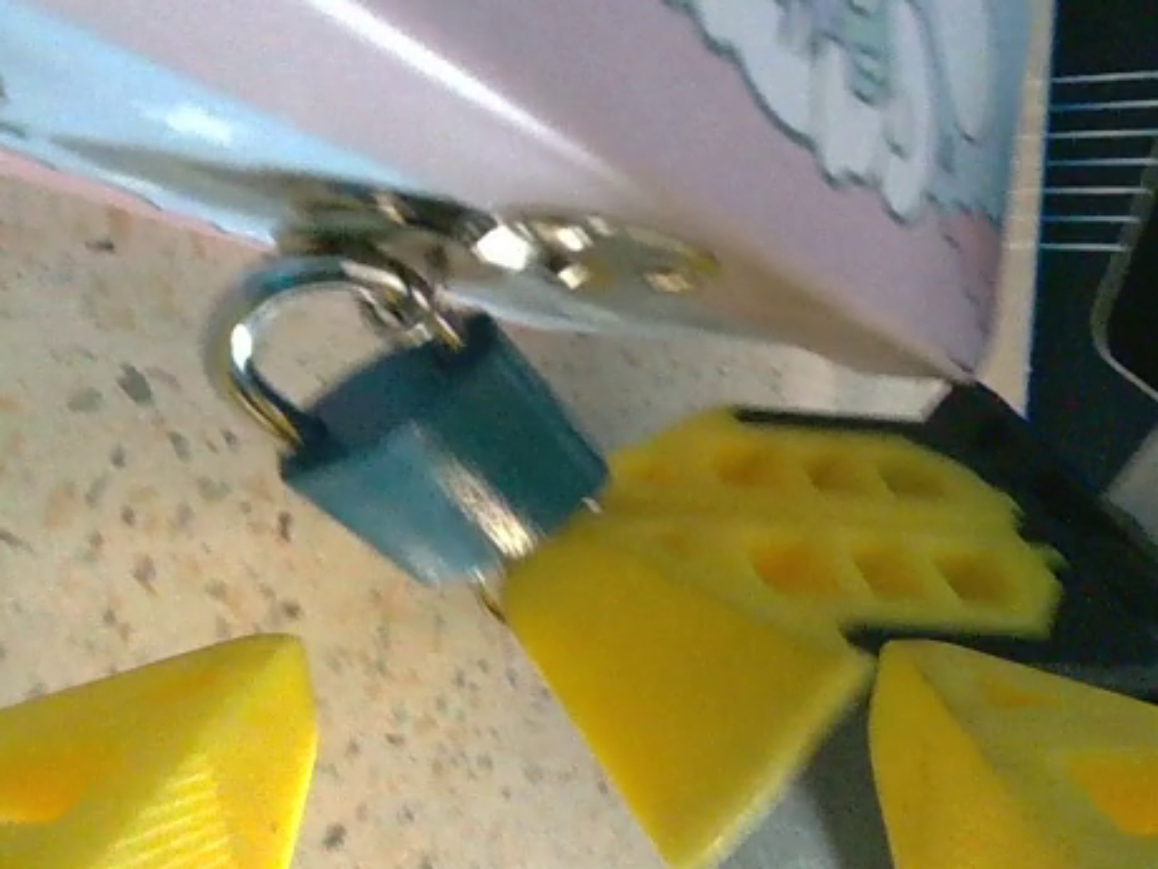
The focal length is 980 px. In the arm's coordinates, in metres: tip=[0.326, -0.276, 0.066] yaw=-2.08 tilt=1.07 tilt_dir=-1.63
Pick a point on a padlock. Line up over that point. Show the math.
Padlock: at (440, 458)
Where the gripper would land: (225, 587)
Gap right in the picture ≈ -0.008 m, ignoring height (the point only appears right of the landing spot because of the viewpoint)
Gap up in the picture ≈ 0.022 m
Picture right, in the arm's axes = (cos(yaw), sin(yaw)) = (cos(-2.08), sin(-2.08)) = (-0.487, -0.873)
Picture up, in the arm's axes = (-sin(yaw), cos(yaw)) = (0.873, -0.487)
Move = gap right × picture right + gap up × picture up = -0.008 × (-0.487, -0.873) + 0.022 × (0.873, -0.487) = (0.023, -0.004) m
New position = tip + move = (0.326, -0.276) + (0.023, -0.004) = (0.349, -0.280) m
Length of the move = √(0.023² + (-0.004)²) = 0.023 m
Lined up before the move (within 0.02 m)? 0.023 ≥ 0.02, so no
